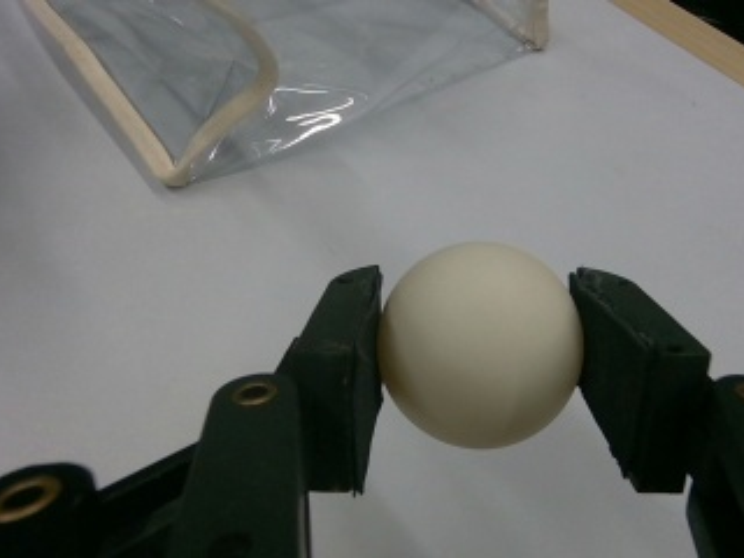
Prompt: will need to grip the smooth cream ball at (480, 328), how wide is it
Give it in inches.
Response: 1.3 inches, roughly.

